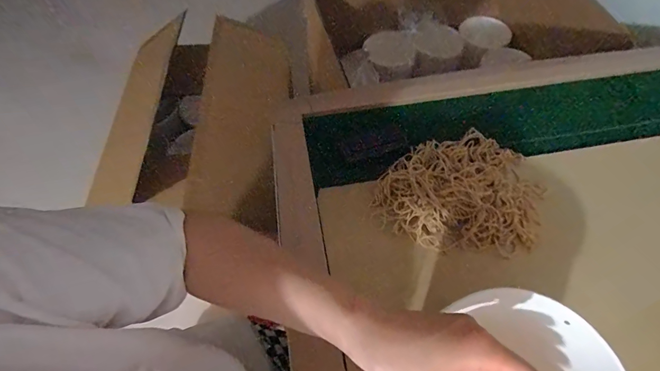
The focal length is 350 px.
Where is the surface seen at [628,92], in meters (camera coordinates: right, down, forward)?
(0.495, -0.155, 0.588)

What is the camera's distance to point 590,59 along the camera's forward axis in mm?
625

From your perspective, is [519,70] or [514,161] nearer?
[514,161]

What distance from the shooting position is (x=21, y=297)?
0.615 ft

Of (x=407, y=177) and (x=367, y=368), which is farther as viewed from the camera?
(x=407, y=177)

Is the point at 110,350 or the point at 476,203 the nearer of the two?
the point at 110,350

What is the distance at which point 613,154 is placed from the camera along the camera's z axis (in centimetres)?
51.0

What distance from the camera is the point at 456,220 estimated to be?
1.461 feet

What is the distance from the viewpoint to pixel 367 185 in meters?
0.483

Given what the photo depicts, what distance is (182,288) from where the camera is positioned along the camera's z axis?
0.315 meters

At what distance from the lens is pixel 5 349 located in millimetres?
176

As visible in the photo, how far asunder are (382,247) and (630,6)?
1086 millimetres

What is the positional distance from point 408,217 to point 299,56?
0.236 m

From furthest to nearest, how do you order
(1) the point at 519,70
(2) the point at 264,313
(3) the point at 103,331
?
(1) the point at 519,70
(2) the point at 264,313
(3) the point at 103,331

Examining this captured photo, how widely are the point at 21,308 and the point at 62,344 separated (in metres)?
0.033

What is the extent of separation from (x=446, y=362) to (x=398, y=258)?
24.2 centimetres

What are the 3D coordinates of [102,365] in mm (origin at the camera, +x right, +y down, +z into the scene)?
(-146, 116, 226)

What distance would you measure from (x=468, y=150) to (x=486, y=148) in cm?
3.4

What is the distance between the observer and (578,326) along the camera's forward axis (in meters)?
0.298

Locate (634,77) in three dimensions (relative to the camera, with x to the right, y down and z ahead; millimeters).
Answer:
(505, -179, 587)

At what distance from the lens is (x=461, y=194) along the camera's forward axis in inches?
16.98

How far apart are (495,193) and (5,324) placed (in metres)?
0.460

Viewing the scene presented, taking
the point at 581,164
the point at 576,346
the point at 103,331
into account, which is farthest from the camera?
the point at 581,164
